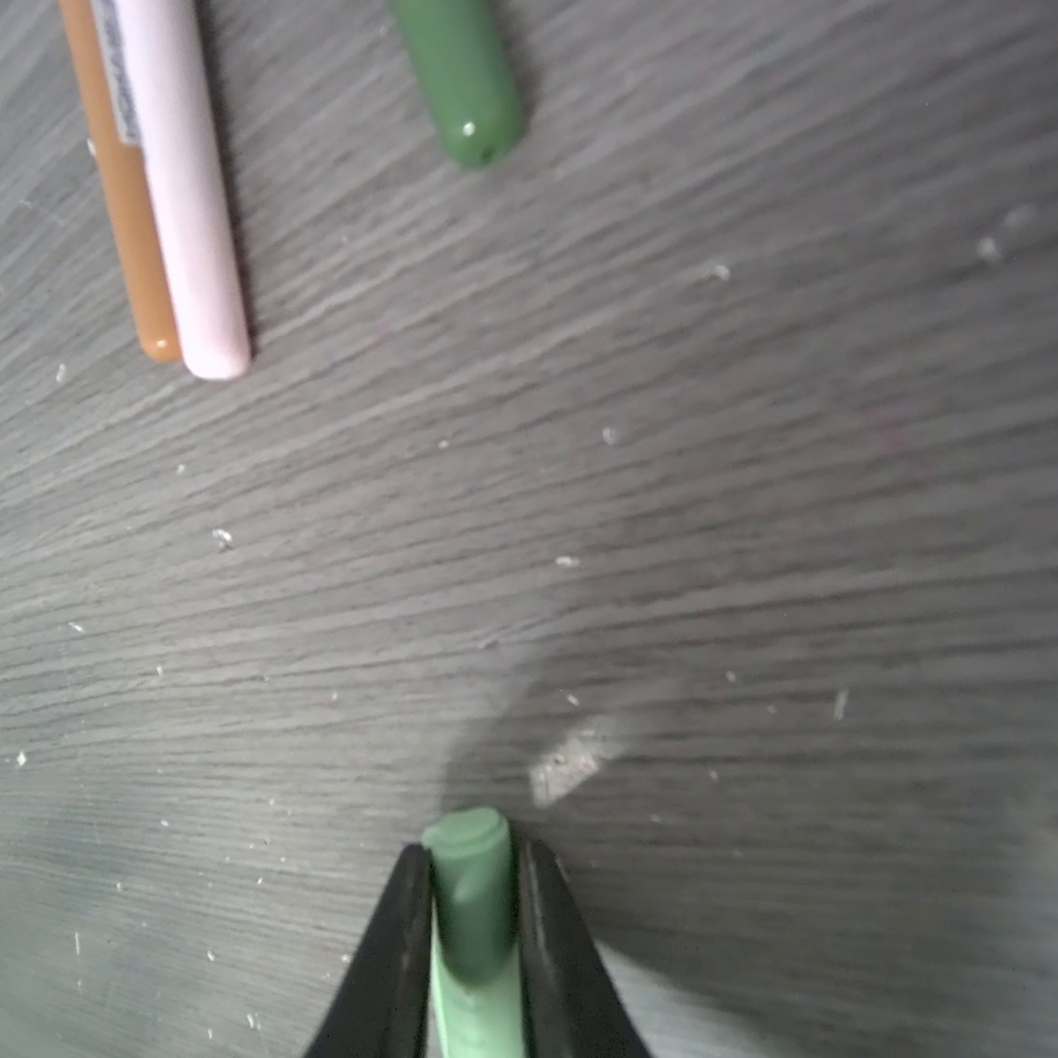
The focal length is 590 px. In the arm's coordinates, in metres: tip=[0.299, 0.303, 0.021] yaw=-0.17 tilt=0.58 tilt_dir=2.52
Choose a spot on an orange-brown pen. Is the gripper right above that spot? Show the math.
Orange-brown pen: at (115, 148)
Where the gripper would land: (472, 873)
Gap right in the image ≈ -0.061 m
Gap up in the image ≈ 0.104 m
Image right, in the arm's axes = (cos(yaw), sin(yaw)) = (cos(-0.17), sin(-0.17)) = (0.986, -0.169)
Image up, in the arm's axes = (-sin(yaw), cos(yaw)) = (0.169, 0.986)
Move = gap right × image right + gap up × image up = -0.061 × (0.986, -0.169) + 0.104 × (0.169, 0.986) = (-0.043, 0.113) m
Goal = tip + move = (0.299, 0.303) + (-0.043, 0.113) = (0.256, 0.416) m
Length of the move = √((-0.043)² + 0.113²) = 0.121 m
Lined up (within 0.02 m)? 0.121 ≥ 0.02, so no
